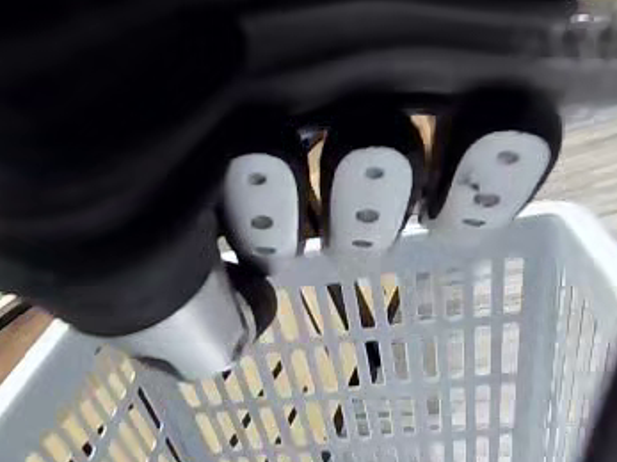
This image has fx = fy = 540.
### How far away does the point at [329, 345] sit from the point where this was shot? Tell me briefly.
Approximately 0.297 m.

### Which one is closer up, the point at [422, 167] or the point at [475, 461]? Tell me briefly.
The point at [422, 167], I think.

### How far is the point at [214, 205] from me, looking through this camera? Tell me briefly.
About 0.083 m from the camera.

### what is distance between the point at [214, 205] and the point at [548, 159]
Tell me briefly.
Around 0.050 m.

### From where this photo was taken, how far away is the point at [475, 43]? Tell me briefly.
0.076 m.

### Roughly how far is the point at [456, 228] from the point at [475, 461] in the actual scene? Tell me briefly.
I'd say 0.276 m.

